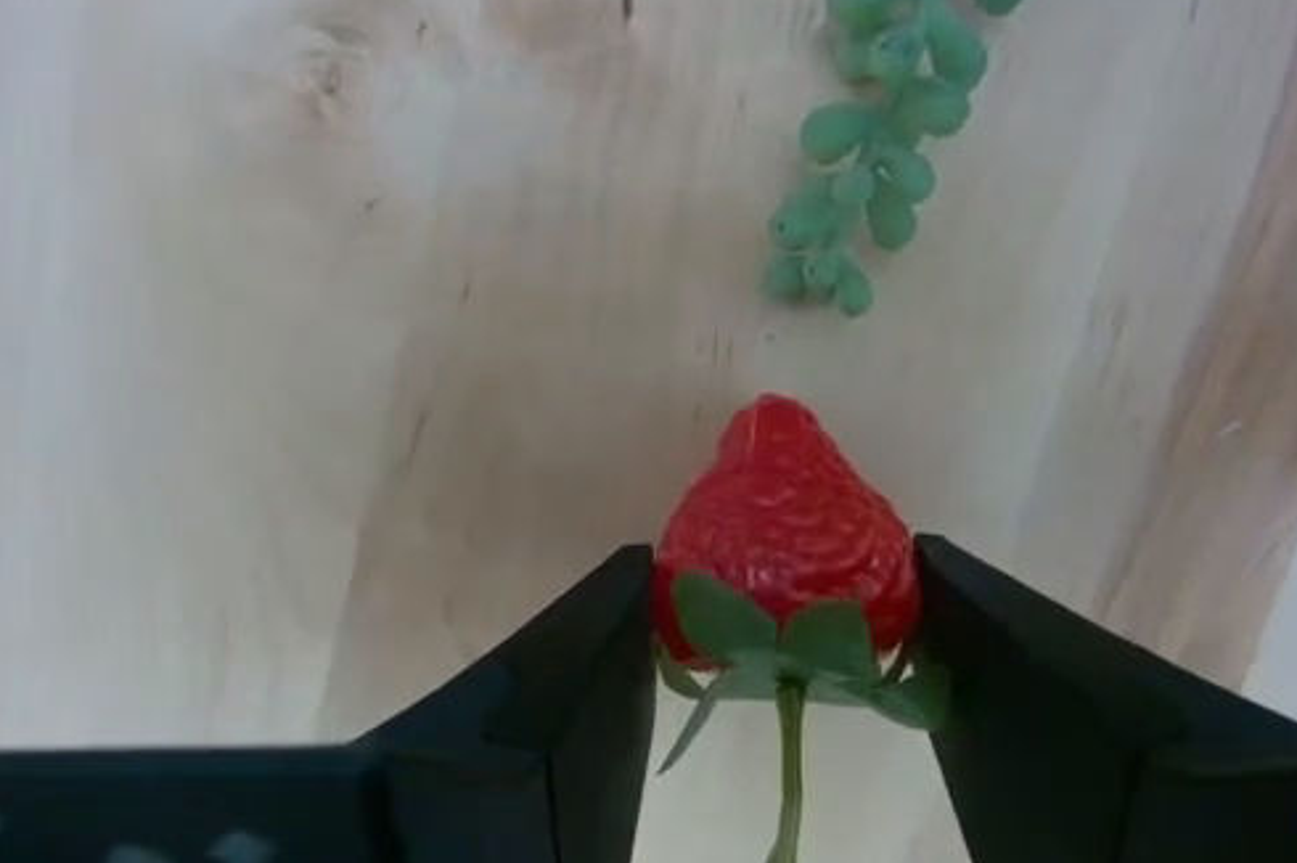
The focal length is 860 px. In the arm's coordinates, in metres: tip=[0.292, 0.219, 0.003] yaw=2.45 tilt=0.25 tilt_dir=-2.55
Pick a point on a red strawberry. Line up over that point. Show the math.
Red strawberry: at (784, 541)
Going straight down, the gripper lands at: (778, 578)
Gap right in the picture ≈ -0.001 m
Gap up in the picture ≈ 0.009 m
Picture right, in the arm's axes = (cos(yaw), sin(yaw)) = (cos(2.45), sin(2.45)) = (-0.770, 0.638)
Picture up, in the arm's axes = (-sin(yaw), cos(yaw)) = (-0.638, -0.770)
Move = gap right × picture right + gap up × picture up = -0.001 × (-0.770, 0.638) + 0.009 × (-0.638, -0.770) = (-0.005, -0.008) m
Goal = tip + move = (0.292, 0.219) + (-0.005, -0.008) = (0.287, 0.211) m
Length of the move = √((-0.005)² + (-0.008)²) = 0.009 m
Lined up to begin with (within 0.02 m)? 0.009 < 0.02, so yes
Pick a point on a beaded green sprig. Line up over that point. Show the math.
Beaded green sprig: at (890, 104)
Going straight down, the gripper lands at: (778, 578)
Gap right in the picture ≈ 0.014 m
Gap up in the picture ≈ 0.058 m
Picture right, in the arm's axes = (cos(yaw), sin(yaw)) = (cos(2.45), sin(2.45)) = (-0.770, 0.638)
Picture up, in the arm's axes = (-sin(yaw), cos(yaw)) = (-0.638, -0.770)
Move = gap right × picture right + gap up × picture up = 0.014 × (-0.770, 0.638) + 0.058 × (-0.638, -0.770) = (-0.048, -0.036) m
Goal = tip + move = (0.292, 0.219) + (-0.048, -0.036) = (0.244, 0.183) m
Length of the move = √((-0.048)² + (-0.036)²) = 0.060 m
Lined up to begin with (within 0.02 m)? 0.060 ≥ 0.02, so no
